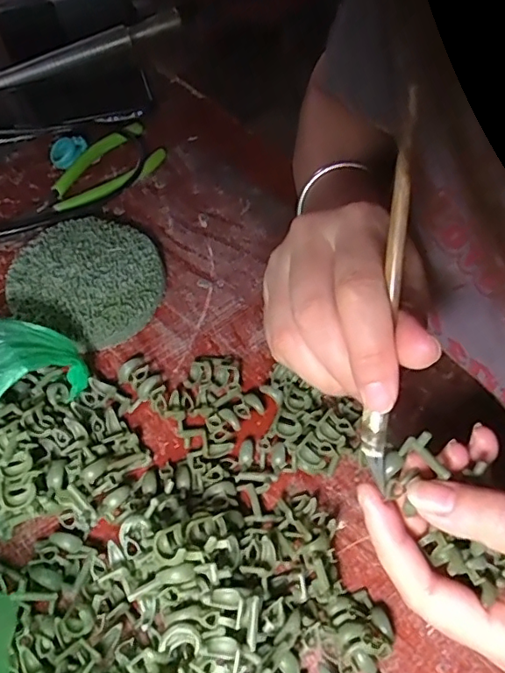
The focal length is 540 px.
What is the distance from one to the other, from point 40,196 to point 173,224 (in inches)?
4.55

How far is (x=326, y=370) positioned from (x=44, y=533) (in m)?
0.190

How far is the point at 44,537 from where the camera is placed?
0.967ft

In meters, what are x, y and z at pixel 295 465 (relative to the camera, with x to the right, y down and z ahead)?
(0.025, 0.073, 0.306)

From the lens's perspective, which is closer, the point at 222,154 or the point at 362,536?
the point at 362,536

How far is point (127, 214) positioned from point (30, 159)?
0.115m

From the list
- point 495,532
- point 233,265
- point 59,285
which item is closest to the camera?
point 495,532

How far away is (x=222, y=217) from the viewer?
1.397 feet

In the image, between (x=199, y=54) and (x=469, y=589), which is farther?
(x=199, y=54)

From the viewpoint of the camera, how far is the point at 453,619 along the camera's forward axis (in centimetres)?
21.2

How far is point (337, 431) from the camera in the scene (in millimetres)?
311

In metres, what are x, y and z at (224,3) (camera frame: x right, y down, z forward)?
(-0.082, -0.992, 1.605)

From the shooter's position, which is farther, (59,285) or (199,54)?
(199,54)

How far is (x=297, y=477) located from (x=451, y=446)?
0.338 ft

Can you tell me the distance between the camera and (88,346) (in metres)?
0.354

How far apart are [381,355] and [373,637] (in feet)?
0.455

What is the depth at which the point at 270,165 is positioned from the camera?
1.510ft

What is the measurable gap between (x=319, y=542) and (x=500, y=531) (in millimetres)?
94

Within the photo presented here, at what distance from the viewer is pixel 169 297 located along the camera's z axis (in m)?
0.385

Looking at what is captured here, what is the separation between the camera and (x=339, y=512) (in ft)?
0.993

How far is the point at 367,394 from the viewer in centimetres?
21.0

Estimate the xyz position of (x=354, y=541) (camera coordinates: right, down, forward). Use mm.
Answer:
(56, 111, 294)

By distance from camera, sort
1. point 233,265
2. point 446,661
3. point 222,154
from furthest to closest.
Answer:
point 222,154 > point 233,265 > point 446,661
